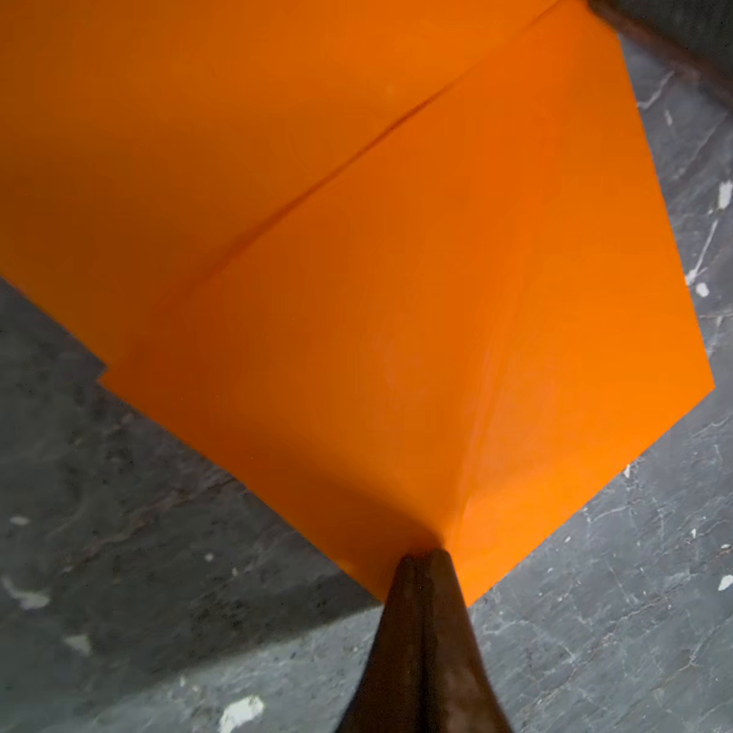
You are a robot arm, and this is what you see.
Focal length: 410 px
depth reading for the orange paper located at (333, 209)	2.6 inches
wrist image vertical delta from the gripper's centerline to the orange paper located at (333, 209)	Up: 3.0 inches
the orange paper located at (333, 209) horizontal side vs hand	Left
